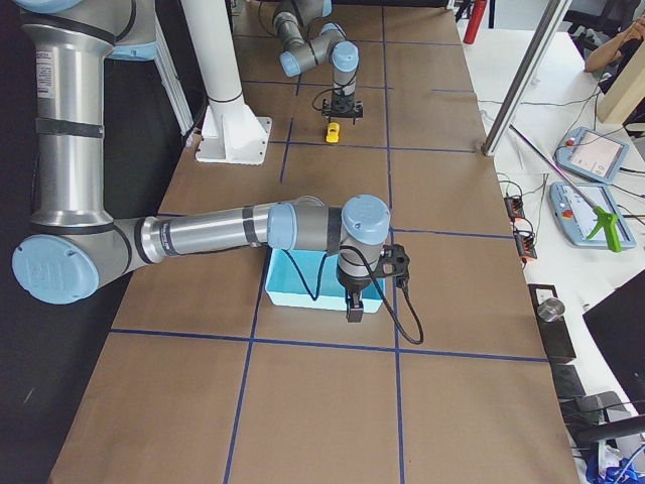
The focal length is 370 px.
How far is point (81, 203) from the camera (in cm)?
58.2
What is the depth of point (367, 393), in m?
0.945
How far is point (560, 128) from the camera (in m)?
1.703
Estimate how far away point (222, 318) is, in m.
1.059
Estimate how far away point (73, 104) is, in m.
0.549
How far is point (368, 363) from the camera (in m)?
0.984
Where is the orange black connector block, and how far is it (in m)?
(525, 241), 1.289 m
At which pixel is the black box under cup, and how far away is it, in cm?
(556, 340), 106.2 cm
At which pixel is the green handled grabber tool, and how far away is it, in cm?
(608, 220), 123.9 cm
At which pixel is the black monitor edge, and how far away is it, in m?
(616, 324), 0.902 m
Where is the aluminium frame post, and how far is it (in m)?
(524, 80), 1.174 m
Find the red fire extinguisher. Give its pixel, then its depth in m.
(477, 14), 1.995 m
